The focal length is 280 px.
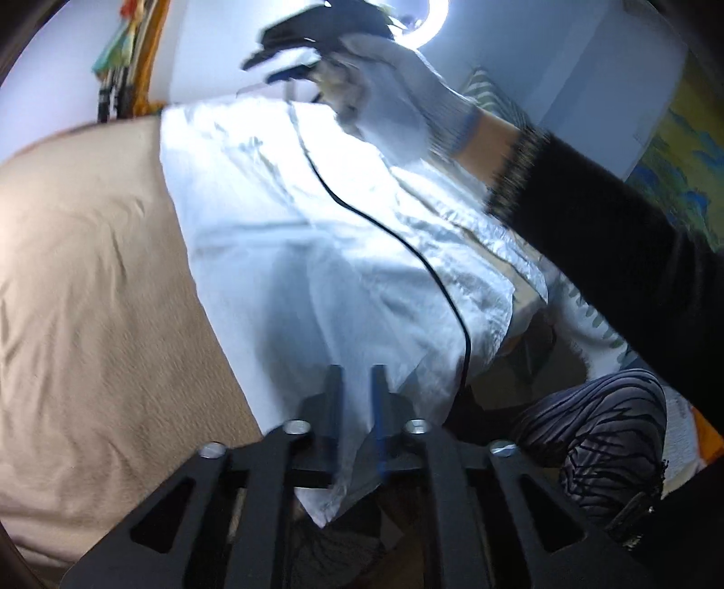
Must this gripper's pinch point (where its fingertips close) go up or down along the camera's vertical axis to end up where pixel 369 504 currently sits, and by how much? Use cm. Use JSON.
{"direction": "down", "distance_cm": 31.6}

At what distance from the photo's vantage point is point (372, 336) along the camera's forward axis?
0.604ft

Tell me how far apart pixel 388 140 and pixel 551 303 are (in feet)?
2.367

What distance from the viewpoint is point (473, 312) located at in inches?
9.98

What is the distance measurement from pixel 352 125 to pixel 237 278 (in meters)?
0.159

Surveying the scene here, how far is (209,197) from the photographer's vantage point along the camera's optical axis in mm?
209

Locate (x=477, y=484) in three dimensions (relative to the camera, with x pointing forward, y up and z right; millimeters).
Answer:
(57, -48, 32)

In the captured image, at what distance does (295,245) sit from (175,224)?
0.326 feet

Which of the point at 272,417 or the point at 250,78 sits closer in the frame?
the point at 272,417

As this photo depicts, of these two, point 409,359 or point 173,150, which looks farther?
point 173,150

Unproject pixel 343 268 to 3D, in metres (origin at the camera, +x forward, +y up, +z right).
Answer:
(0.210, 0.024, -0.010)

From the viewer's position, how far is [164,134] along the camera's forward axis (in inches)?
10.00

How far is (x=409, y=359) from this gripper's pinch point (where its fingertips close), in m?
0.065

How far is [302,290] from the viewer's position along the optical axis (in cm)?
18.4

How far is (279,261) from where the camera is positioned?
0.192 meters

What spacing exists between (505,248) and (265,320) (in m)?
0.413

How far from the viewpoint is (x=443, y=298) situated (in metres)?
0.247

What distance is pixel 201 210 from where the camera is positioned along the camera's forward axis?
0.642 ft

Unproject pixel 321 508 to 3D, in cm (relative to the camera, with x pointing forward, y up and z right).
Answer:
(9.3, -8.7, -1.5)

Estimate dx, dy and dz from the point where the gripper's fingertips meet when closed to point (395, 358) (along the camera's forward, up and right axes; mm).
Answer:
(50, -4, 25)

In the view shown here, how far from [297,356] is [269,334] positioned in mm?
21

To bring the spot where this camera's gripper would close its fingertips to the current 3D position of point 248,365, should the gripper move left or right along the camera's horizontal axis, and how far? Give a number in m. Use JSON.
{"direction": "left", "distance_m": 0.058}

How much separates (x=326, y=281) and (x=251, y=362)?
8.1 cm

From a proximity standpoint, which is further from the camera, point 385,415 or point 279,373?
point 279,373

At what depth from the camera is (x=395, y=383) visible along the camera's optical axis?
16.8 centimetres

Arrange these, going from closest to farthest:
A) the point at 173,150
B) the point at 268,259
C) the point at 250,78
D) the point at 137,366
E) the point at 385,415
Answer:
the point at 385,415 → the point at 137,366 → the point at 268,259 → the point at 173,150 → the point at 250,78

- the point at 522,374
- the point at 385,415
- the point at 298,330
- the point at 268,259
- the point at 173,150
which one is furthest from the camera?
the point at 522,374
